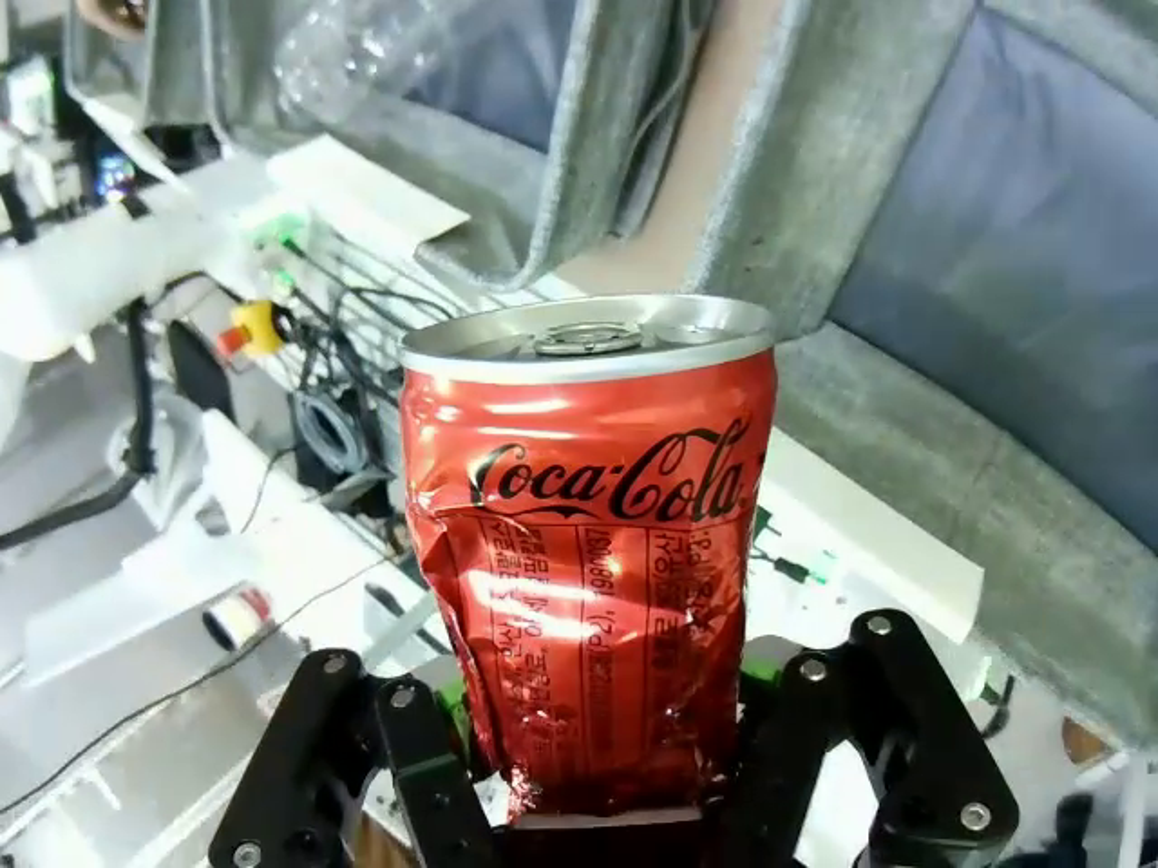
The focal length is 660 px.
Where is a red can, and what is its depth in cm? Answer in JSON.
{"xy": [585, 434], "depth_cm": 8.6}
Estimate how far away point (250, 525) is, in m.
0.913
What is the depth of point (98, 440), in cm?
312.8
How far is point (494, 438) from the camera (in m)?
0.089
